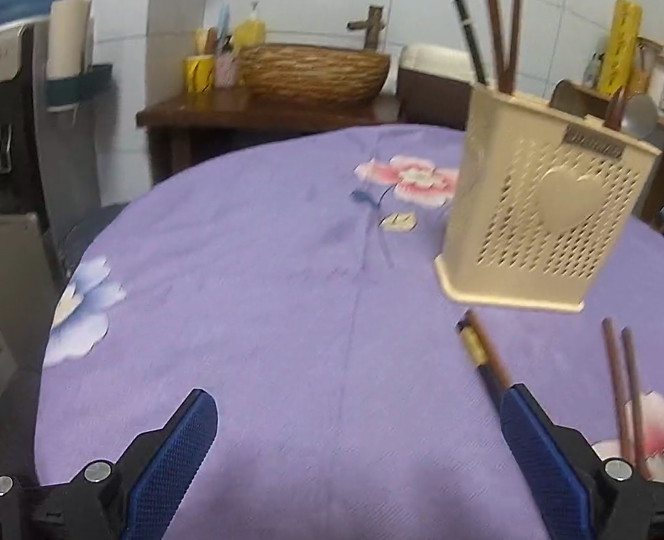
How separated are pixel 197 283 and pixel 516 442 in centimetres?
23.3

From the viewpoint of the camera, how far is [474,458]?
17.3 centimetres

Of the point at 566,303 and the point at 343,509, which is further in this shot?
the point at 566,303

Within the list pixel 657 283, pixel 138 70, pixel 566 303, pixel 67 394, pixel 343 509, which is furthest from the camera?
pixel 138 70

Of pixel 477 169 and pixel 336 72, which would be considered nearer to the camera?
pixel 477 169

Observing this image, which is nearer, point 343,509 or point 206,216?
point 343,509

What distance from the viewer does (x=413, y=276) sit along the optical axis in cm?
29.9

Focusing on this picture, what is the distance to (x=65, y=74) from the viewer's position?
0.56 m

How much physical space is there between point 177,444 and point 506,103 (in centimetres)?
22.6

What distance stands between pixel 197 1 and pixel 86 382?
1.17m

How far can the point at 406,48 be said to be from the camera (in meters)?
0.73

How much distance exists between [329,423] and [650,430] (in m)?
0.22

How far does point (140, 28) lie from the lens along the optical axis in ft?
2.29

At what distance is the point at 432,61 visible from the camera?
27.32 inches

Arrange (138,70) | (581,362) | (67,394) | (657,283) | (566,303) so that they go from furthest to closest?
(138,70) → (657,283) → (566,303) → (581,362) → (67,394)

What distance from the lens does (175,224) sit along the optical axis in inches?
13.06

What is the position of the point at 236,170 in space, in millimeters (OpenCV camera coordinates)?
(-114, -118, 447)

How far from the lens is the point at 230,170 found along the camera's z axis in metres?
0.45

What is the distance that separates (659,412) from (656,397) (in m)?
0.01

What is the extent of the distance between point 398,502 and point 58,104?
85.0 centimetres

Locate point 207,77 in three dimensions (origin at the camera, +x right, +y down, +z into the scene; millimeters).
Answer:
(-361, -547, 977)

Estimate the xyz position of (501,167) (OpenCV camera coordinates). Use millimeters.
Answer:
(103, -64, 219)

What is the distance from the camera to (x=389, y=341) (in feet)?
0.78
